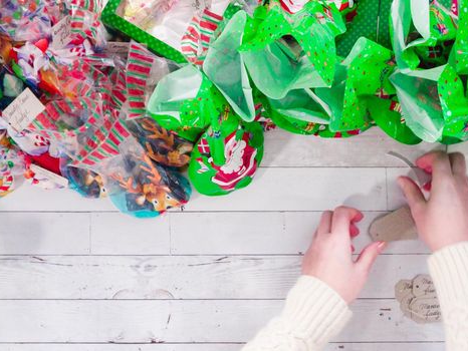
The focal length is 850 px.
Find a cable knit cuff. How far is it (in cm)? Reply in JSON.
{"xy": [315, 311], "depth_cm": 131.3}
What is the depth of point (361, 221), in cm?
146.6
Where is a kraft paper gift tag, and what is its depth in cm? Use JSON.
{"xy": [394, 226], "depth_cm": 144.1}
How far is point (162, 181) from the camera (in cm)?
140.5
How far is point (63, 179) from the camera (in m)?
1.433
